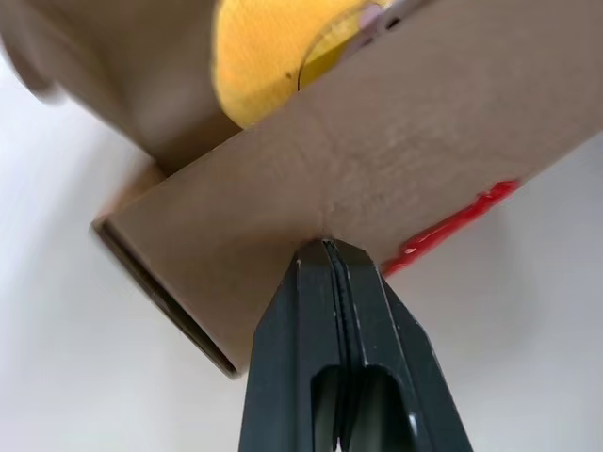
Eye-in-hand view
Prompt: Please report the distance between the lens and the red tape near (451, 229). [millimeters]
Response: 104

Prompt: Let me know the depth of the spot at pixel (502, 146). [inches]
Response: 3.8

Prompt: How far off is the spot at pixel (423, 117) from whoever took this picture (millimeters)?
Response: 92

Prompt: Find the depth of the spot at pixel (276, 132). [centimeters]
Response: 9.0

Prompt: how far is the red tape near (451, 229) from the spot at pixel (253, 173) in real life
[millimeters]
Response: 57

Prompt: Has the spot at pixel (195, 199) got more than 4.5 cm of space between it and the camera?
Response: yes

